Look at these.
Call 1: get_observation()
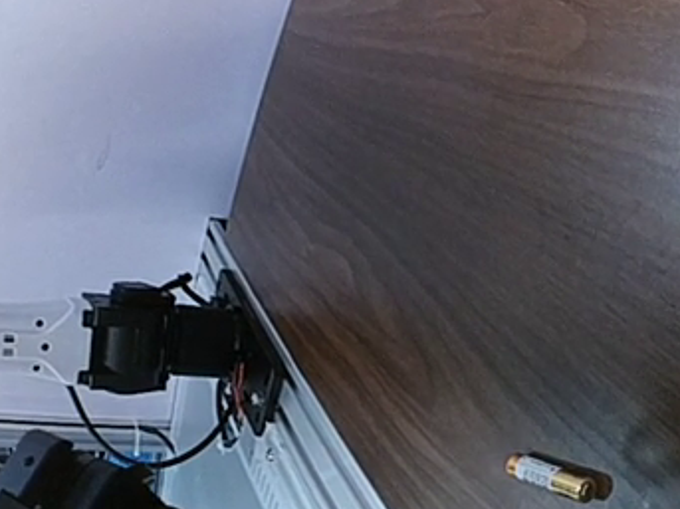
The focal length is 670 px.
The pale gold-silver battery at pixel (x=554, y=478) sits 238 mm from the camera.
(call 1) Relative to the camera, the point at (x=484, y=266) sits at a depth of 310 mm.
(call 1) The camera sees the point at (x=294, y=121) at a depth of 575 mm.
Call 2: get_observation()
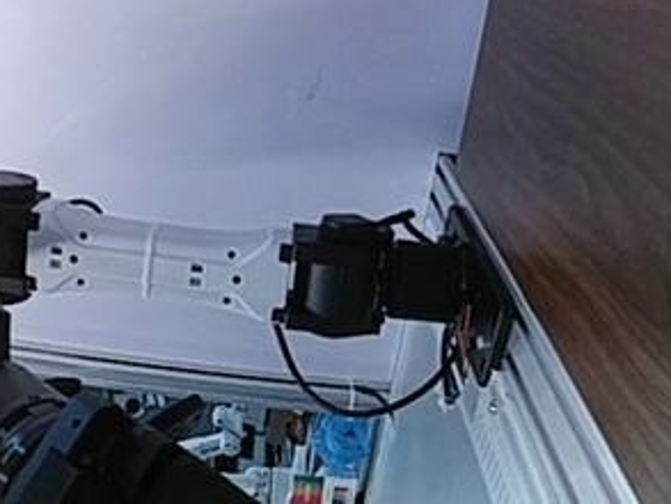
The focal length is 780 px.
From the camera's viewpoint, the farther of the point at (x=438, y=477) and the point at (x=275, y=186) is the point at (x=275, y=186).
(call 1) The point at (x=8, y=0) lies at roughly 599 mm from the camera.
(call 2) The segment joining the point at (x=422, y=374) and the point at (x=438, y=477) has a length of 121 mm.
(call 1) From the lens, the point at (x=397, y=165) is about 400 mm away.
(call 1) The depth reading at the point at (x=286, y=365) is 515 mm.
